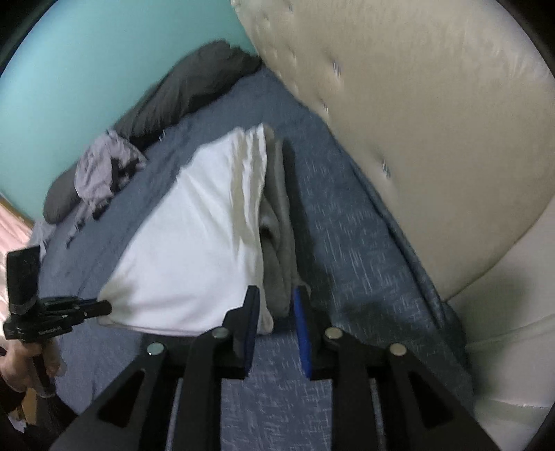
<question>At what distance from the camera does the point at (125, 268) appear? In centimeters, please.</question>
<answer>~24.4 cm.</answer>
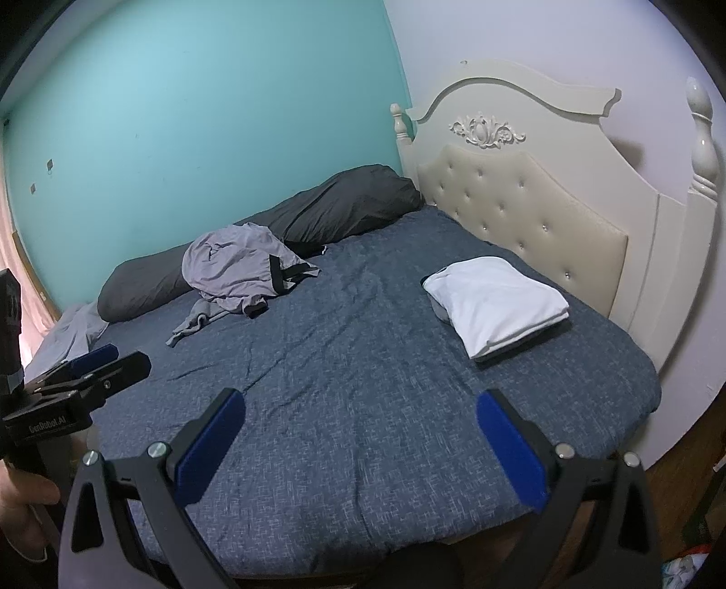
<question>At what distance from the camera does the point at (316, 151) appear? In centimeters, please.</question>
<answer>~113.4 cm.</answer>
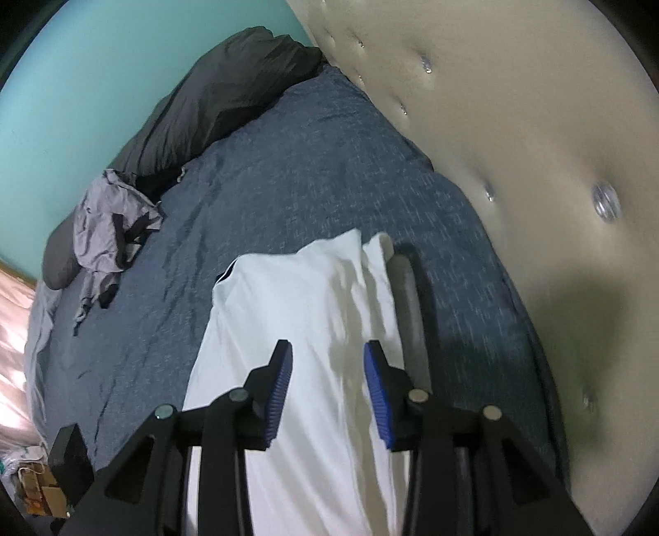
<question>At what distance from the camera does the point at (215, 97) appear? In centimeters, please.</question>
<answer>~47.8 cm.</answer>
